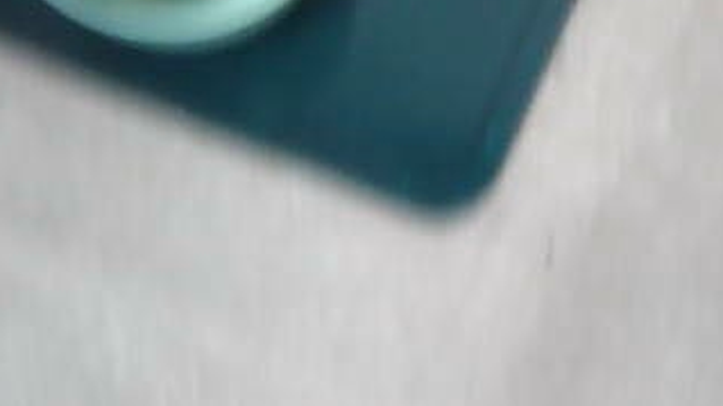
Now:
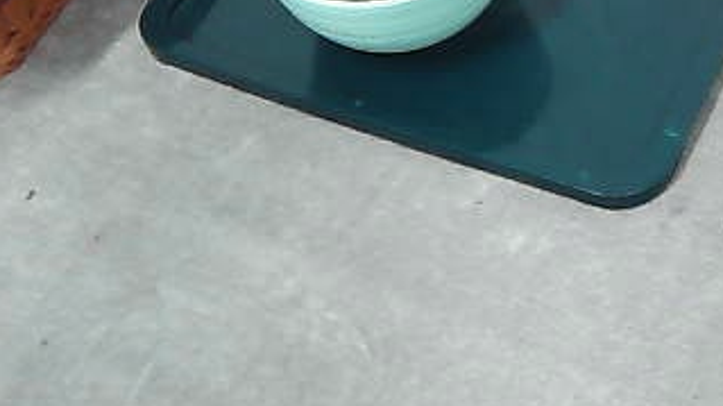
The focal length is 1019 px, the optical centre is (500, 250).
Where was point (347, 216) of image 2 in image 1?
[145, 225]
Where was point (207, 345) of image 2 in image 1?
[0, 383]
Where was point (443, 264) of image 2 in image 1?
[256, 286]
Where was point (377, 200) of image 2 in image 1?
[178, 206]
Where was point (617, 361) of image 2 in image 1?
[436, 396]
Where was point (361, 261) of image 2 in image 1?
[166, 282]
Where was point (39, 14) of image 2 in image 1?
out of view
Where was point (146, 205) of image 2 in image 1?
out of view
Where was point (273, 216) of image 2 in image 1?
[57, 222]
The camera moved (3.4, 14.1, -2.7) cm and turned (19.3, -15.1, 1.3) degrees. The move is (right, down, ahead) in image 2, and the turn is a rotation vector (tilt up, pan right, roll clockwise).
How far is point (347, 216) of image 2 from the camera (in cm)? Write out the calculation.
Match in image 1: (145, 225)
Lens distortion: small
Without the rotation = (145, 225) rotated by (-19.3, 15.1, -1.3) degrees = (422, 578)
Parallax in y = 578 - 216 = 362 px
Pixels from centre = 578 - 250 = 328 px
Depth = (focal length * move down - pixels from centre * move ahead) / parallax = (1019 * 14.1 - 328 * (-2.7)) / 362 = (14367.9 - (-885.6)) / 362 = 15253.5 / 362 = 42.1 cm
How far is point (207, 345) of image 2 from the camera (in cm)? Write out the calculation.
Match in image 1: (0, 383)
Lens distortion: small
Without the rotation = (0, 383) rotated by (-19.3, 15.1, -1.3) degrees = (276, 743)
Parallax in y = 743 - 345 = 398 px
Pixels from centre = 743 - 250 = 493 px
Depth = (focal length * move down - pixels from centre * move ahead) / parallax = (1019 * 14.1 - 493 * (-2.7)) / 398 = (14367.9 - (-1331.1)) / 398 = 15699 / 398 = 39.4 cm
